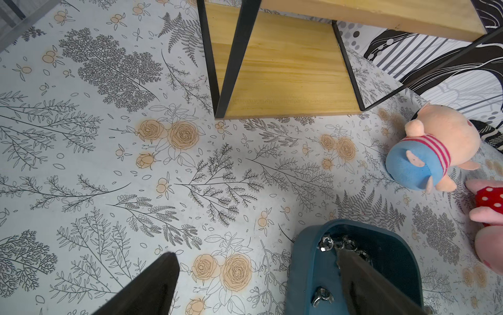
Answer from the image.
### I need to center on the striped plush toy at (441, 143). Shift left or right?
right

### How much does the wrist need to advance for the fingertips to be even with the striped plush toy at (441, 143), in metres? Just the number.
0.223

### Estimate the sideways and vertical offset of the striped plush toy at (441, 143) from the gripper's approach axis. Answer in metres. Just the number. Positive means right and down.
0.327, 0.031

